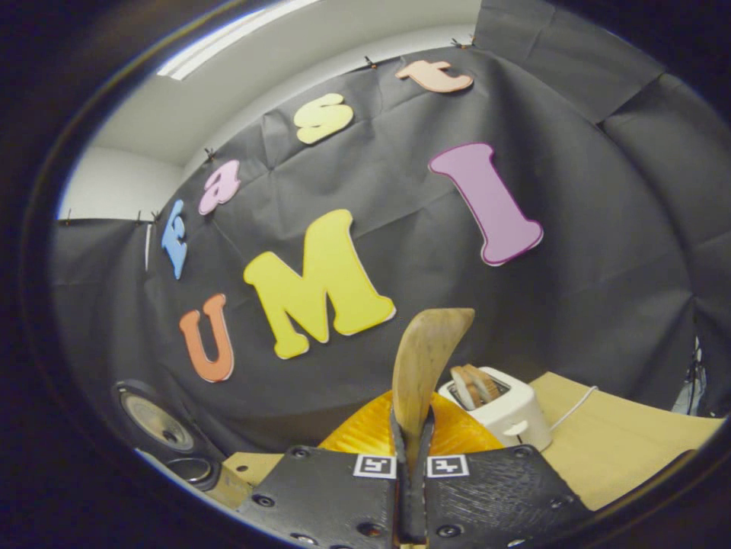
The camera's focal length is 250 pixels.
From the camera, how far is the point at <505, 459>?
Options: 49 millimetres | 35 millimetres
49 millimetres
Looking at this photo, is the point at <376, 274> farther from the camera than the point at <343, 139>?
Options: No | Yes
No
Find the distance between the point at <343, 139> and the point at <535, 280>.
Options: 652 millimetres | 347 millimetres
652 millimetres
